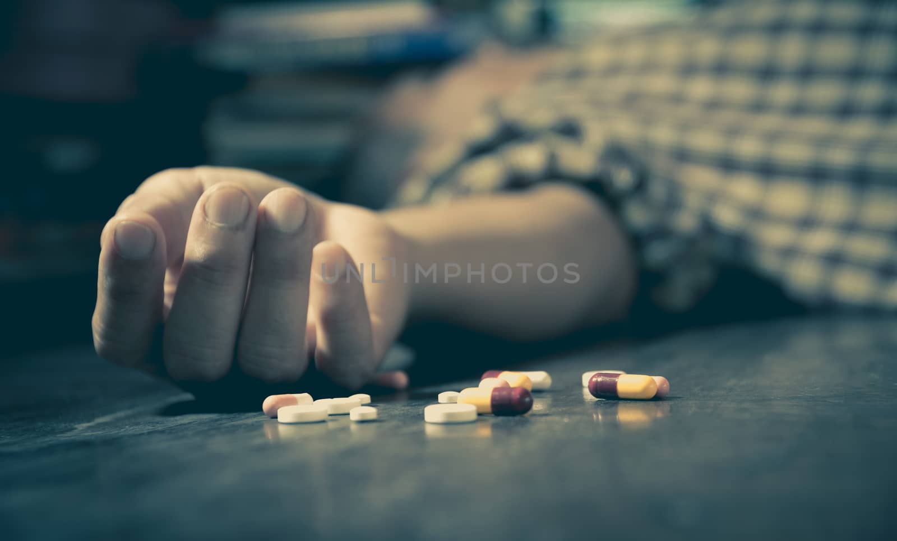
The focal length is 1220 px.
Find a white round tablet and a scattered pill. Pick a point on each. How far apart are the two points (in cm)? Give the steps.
White round tablet: at (449, 412), depth ≈ 30.1 cm
Scattered pill: at (623, 385), depth ≈ 32.3 cm
Offset across the image ≈ 4.6 cm
Depth offset = 32.3 - 30.1 = 2.2 cm
Total distance = √(offset across the image² + depth offset²) = √(4.6² + 2.2²) = 5.1 cm
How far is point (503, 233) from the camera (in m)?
0.459
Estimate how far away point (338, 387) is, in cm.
35.4
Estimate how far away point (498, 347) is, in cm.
45.1
